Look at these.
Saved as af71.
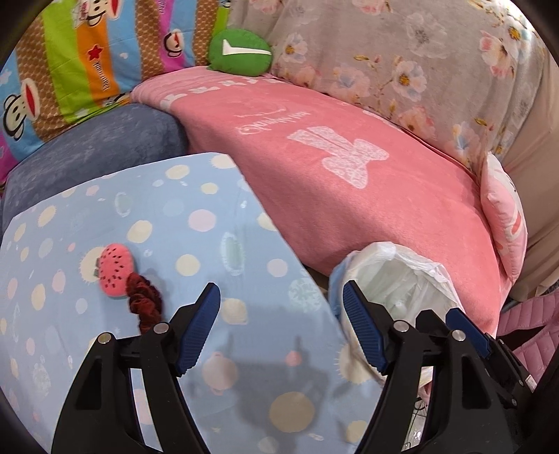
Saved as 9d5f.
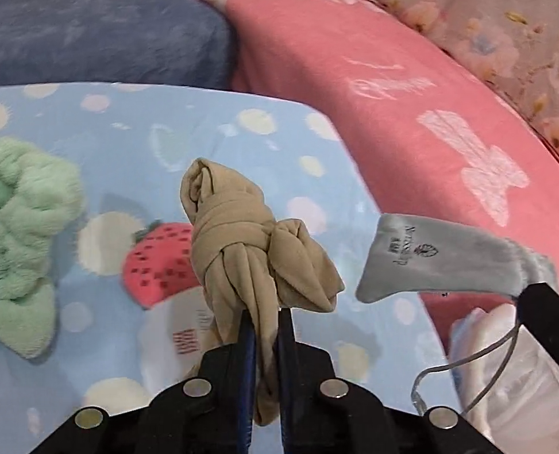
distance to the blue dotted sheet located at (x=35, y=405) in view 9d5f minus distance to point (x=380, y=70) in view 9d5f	-419 millimeters.
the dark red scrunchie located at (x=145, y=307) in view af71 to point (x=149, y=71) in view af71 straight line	1023 millimeters.
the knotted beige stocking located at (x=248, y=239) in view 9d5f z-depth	128 millimeters.
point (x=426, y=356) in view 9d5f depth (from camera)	318 millimeters.
